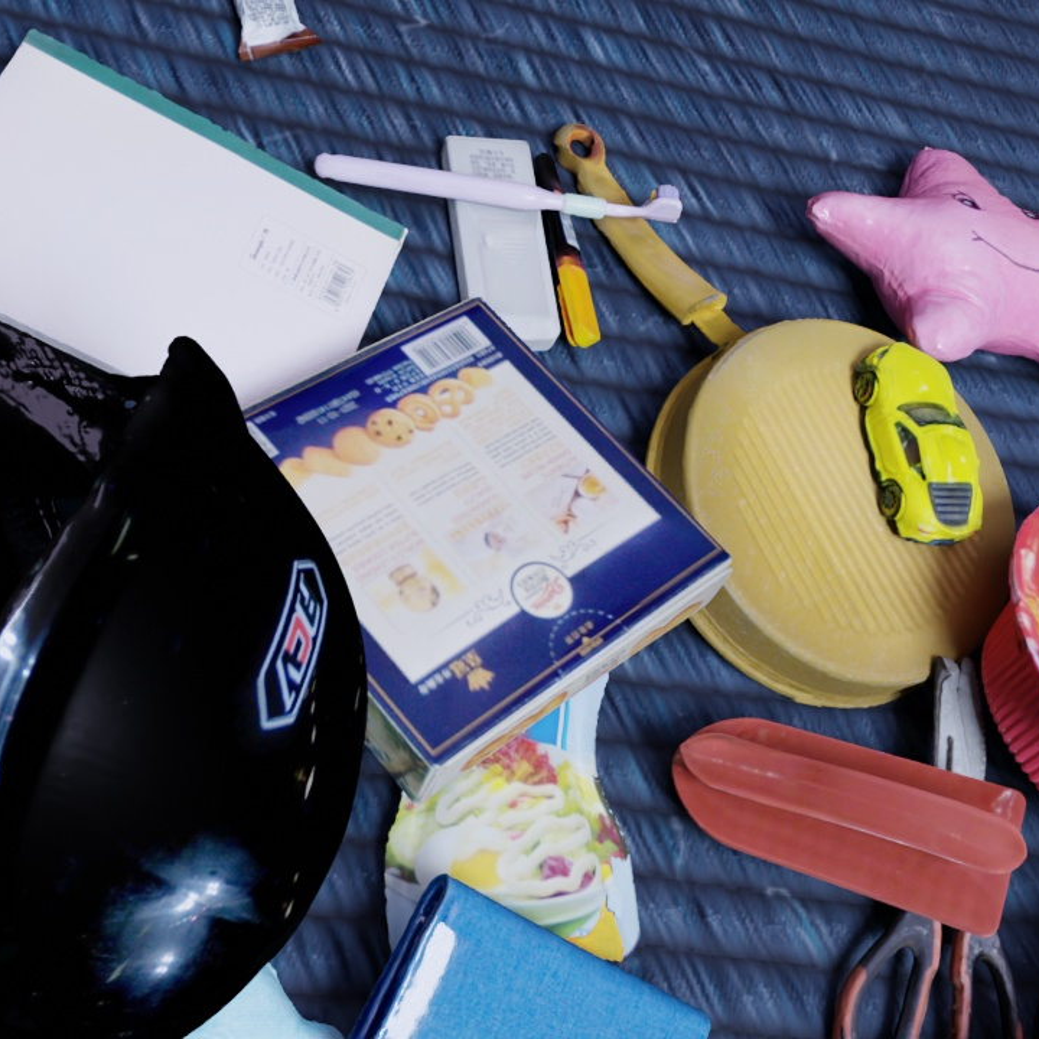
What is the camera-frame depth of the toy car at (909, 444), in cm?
64.5
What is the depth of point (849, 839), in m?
0.537
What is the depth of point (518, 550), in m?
0.560
